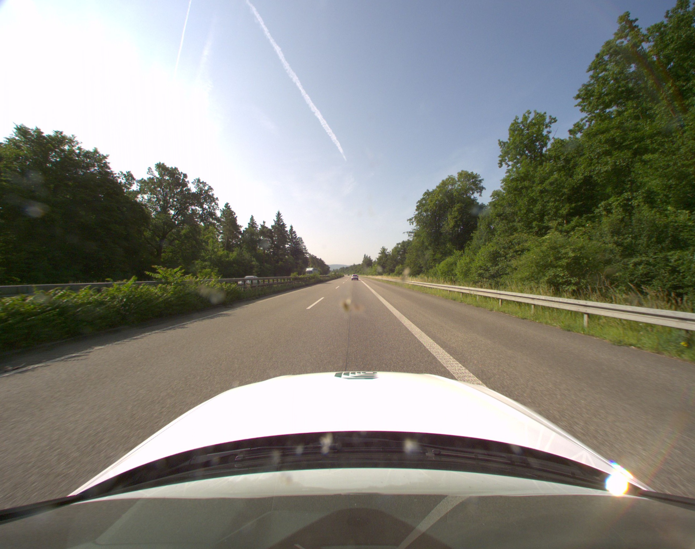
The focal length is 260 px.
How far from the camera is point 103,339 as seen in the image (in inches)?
253

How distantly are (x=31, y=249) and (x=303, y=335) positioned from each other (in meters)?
39.2

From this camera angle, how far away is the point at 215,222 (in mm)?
56294

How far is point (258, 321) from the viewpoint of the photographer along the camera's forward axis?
850 cm

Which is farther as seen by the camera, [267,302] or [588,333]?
[267,302]

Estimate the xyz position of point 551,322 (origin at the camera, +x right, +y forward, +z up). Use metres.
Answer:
(5.75, 7.50, -1.40)

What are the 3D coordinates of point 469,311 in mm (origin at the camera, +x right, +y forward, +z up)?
(4531, 10051, -1464)

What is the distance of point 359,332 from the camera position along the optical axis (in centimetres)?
670

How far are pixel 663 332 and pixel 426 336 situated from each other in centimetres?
430

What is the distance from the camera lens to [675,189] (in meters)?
23.9

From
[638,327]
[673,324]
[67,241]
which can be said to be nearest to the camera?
[673,324]

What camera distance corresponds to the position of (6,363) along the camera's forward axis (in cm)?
466

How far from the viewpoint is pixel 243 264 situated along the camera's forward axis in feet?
239

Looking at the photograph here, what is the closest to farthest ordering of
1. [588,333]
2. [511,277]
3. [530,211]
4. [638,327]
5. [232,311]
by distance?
[638,327] → [588,333] → [232,311] → [511,277] → [530,211]

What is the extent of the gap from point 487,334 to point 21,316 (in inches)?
398

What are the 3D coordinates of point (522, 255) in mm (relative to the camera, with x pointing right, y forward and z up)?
(9372, 14338, 971)

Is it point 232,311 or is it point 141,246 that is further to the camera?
point 141,246

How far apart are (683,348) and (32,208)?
4734cm

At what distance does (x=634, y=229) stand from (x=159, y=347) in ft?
80.6

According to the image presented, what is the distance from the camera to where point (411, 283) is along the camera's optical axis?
27628 mm

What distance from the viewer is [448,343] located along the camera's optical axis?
5537 mm

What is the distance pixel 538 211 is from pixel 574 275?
1998cm
